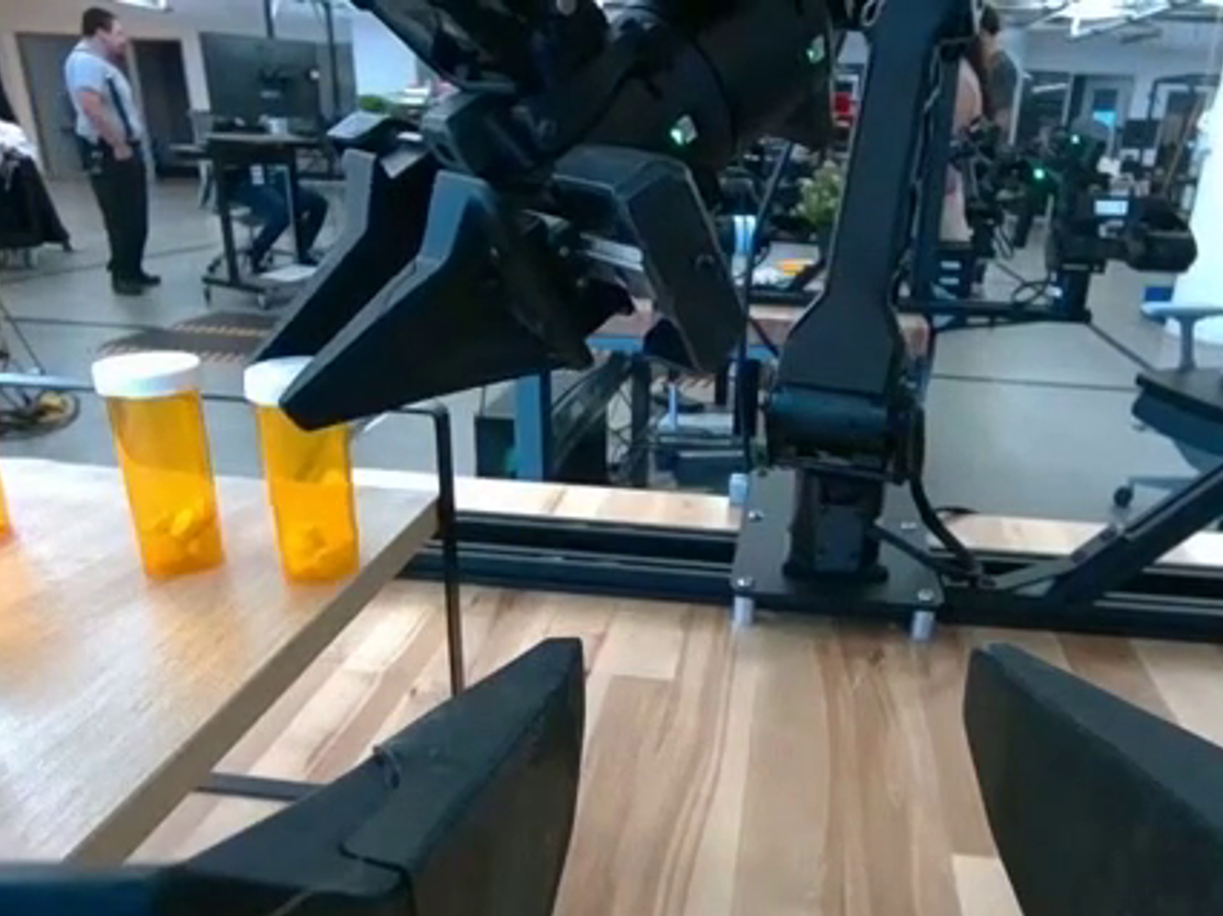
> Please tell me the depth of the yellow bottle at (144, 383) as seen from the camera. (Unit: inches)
Around 10.1 inches.
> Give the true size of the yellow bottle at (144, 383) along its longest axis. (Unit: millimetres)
close to 65 millimetres
